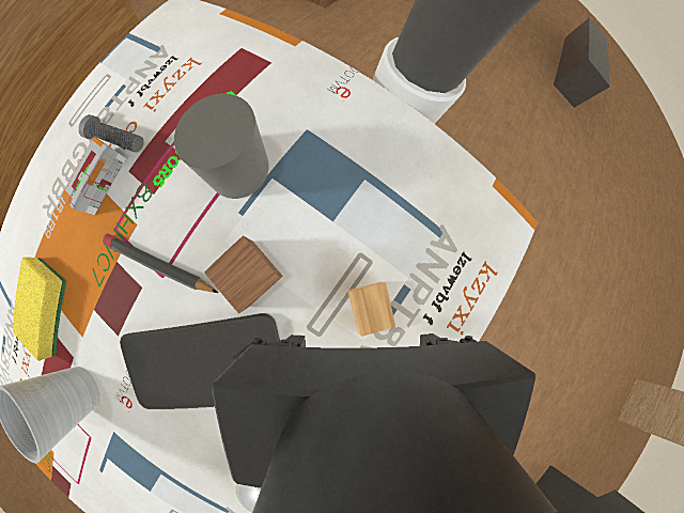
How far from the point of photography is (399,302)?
0.225 meters

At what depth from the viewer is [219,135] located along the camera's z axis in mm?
143

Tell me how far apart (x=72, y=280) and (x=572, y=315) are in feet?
5.553

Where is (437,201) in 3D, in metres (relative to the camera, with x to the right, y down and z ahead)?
(0.085, -0.049, 0.234)

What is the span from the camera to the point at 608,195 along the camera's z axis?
114.7 cm

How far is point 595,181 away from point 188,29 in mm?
1928

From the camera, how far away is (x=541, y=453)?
39.64 inches

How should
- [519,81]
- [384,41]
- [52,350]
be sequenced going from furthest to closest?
[519,81] → [384,41] → [52,350]

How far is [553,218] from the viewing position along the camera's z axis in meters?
1.050

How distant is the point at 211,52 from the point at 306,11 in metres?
1.186

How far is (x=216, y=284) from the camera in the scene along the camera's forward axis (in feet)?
0.563

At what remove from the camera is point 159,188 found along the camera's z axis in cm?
20.2

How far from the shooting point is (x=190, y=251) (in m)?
0.204

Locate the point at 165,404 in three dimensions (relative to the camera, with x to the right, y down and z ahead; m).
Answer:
(-0.155, 0.129, 0.186)

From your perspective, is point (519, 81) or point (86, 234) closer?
point (86, 234)

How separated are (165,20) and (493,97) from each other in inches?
52.57
